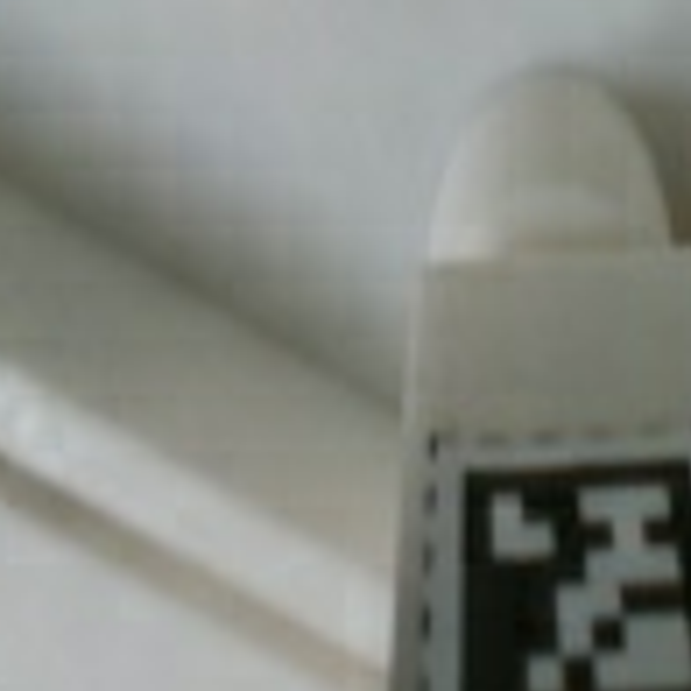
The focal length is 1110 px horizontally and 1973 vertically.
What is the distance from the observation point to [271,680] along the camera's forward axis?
139mm

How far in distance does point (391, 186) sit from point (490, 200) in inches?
0.97

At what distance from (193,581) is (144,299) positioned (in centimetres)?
2.6

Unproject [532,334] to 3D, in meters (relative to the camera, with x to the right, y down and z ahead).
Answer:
(0.017, 0.000, 0.099)

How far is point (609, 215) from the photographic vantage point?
12.3 cm

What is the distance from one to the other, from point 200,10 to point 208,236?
0.057ft

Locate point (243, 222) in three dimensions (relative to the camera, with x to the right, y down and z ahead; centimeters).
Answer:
(-1.3, -0.9, 15.3)

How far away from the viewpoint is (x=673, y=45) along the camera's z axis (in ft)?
0.451

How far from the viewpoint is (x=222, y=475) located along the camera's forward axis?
0.137m

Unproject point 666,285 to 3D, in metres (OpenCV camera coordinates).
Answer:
(0.030, -0.003, 0.100)

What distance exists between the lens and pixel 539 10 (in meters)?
0.140

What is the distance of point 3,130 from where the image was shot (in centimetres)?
15.5

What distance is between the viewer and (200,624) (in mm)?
139

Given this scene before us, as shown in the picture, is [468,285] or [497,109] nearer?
[468,285]

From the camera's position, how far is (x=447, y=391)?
0.096 m

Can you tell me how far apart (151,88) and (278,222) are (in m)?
0.019

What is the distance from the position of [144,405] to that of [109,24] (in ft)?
0.097

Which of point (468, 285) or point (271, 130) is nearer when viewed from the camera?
point (468, 285)

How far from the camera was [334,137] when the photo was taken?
5.83 inches
